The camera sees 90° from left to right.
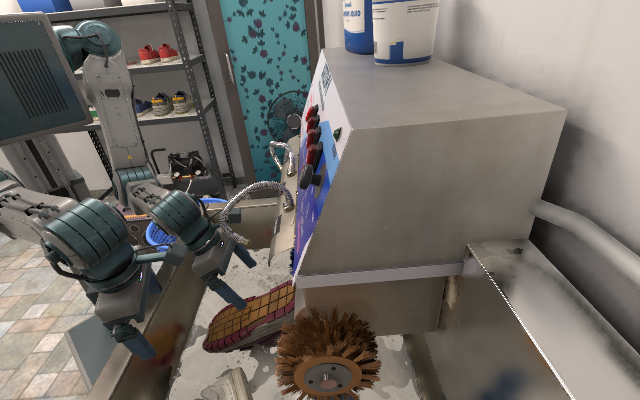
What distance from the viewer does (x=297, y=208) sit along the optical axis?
1.728ft

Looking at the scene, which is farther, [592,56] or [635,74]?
[592,56]

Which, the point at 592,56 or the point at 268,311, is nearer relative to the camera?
the point at 592,56

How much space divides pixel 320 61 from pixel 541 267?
68.1cm

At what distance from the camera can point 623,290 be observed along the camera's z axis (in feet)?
0.922

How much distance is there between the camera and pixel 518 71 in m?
0.398

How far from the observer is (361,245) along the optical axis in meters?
0.356

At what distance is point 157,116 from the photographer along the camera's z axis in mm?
2165

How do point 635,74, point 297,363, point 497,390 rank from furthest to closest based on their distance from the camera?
point 297,363 > point 497,390 > point 635,74

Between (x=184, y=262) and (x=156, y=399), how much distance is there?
29.6 centimetres

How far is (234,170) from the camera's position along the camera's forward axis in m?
2.914

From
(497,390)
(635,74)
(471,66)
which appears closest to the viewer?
(635,74)

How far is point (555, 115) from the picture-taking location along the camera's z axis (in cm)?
28.7

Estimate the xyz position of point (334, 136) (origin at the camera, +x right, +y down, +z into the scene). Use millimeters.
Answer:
(15, -65, 330)

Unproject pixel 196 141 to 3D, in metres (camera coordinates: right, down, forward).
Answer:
(-1.061, -0.502, 2.763)

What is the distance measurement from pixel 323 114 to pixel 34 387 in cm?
185.1

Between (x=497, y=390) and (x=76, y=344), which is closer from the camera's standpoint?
(x=497, y=390)

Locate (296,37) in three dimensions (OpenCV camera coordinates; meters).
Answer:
(-0.167, -1.153, 2.282)

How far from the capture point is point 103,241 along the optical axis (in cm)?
38.7

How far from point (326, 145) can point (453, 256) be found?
199 millimetres

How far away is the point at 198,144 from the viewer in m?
2.777

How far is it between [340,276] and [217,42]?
2109mm

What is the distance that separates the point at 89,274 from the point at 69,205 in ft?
0.311
